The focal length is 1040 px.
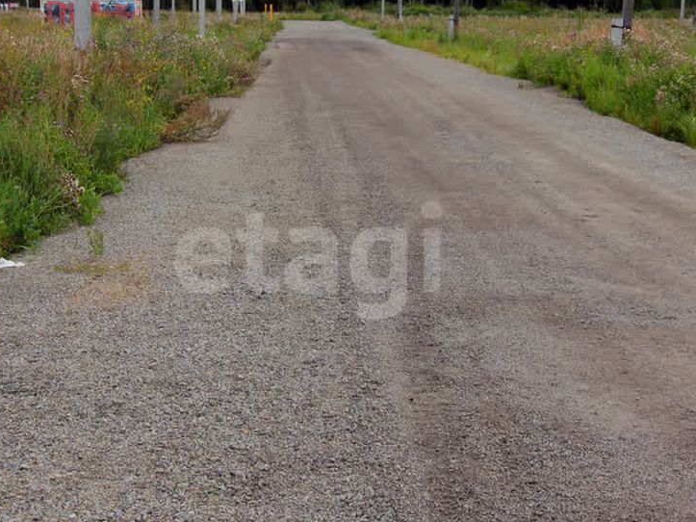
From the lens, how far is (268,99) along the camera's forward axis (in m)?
19.2

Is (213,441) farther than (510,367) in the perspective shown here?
No

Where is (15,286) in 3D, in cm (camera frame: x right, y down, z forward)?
(-221, 17, 683)

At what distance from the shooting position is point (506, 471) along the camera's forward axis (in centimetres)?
436

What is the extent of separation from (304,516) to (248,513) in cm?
22

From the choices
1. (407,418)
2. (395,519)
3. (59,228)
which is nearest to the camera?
(395,519)

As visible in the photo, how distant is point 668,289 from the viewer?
696 centimetres

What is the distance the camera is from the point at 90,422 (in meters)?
4.74

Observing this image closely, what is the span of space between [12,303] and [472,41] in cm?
3246

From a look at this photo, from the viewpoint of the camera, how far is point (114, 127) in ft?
36.5

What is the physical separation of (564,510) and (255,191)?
258 inches

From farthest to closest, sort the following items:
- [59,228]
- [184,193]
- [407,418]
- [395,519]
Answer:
1. [184,193]
2. [59,228]
3. [407,418]
4. [395,519]

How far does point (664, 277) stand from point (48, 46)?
9.22 metres

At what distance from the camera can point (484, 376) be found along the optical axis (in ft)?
17.8

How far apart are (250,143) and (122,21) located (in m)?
14.9

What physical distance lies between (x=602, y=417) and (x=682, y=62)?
44.1 feet

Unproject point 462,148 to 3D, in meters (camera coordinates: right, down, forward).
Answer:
(1.42, -1.40, 12.95)

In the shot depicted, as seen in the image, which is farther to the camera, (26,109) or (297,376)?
(26,109)

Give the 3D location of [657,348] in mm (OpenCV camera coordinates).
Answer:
(1735, 488, 5871)

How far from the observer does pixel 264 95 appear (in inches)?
787

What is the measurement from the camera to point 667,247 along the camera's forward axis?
8078mm

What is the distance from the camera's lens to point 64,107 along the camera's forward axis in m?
11.4

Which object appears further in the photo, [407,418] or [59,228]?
[59,228]
